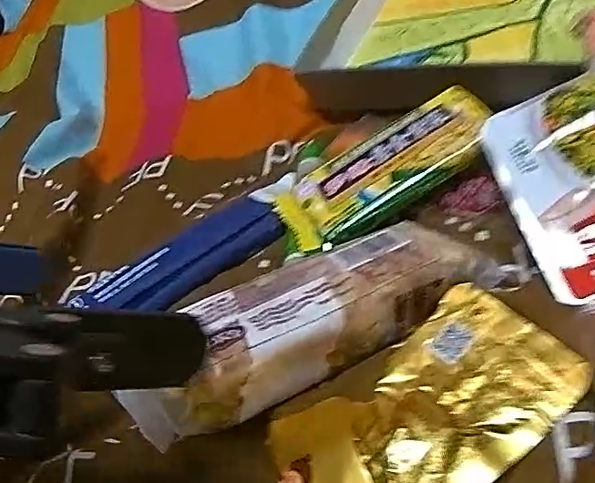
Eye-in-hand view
Range to the gold packet at column 436, row 420 (cm)? Leave out the unit.
20.6
